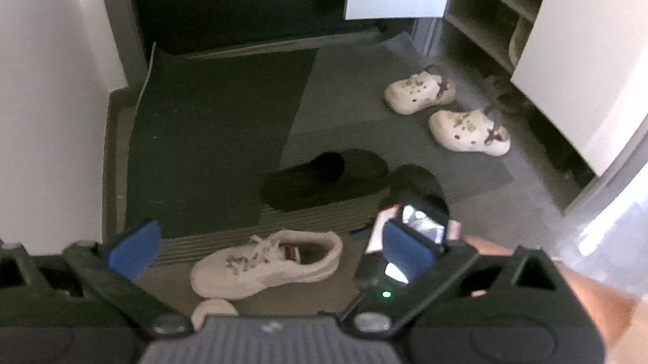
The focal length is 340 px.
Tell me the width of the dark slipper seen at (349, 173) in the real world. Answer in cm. 10.8cm.
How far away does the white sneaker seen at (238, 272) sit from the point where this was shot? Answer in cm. 54.4cm.
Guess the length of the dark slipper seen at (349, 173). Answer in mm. 292mm.
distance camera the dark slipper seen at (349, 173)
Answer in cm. 71.3cm.
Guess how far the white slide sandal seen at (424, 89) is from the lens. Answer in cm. 90.8cm.
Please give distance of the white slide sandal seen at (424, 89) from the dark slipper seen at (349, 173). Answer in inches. 15.4in.
